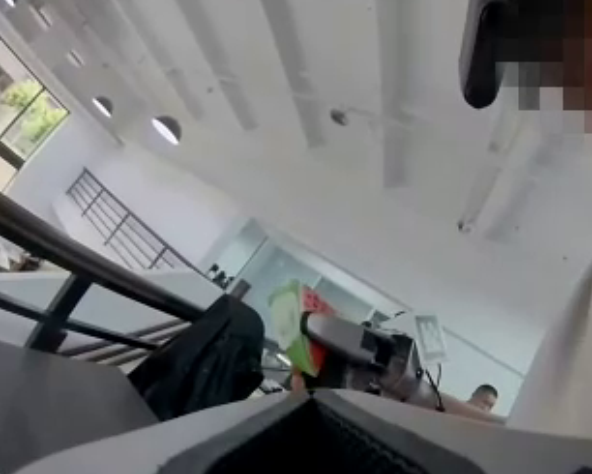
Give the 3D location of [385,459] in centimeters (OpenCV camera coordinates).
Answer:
(2.4, 6.0, 6.5)

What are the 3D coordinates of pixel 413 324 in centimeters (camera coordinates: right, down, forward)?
(13.2, 9.9, 30.8)

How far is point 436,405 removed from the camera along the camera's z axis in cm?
29.4

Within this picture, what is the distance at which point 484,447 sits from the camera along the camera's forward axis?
56 mm

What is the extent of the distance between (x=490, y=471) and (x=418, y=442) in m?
0.021

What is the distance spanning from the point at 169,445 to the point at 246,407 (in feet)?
0.097

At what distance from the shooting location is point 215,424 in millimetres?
78

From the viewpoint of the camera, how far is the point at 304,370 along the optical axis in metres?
0.266

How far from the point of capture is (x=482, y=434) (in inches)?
2.45

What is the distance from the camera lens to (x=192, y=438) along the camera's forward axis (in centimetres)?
6.9

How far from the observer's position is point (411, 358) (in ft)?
0.928

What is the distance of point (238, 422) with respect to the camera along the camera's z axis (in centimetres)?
7.9

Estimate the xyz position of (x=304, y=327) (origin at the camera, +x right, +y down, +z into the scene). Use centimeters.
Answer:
(0.8, 8.6, 26.8)

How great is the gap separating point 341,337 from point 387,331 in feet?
0.247

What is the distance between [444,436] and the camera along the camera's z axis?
65mm

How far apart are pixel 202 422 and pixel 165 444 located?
14 millimetres
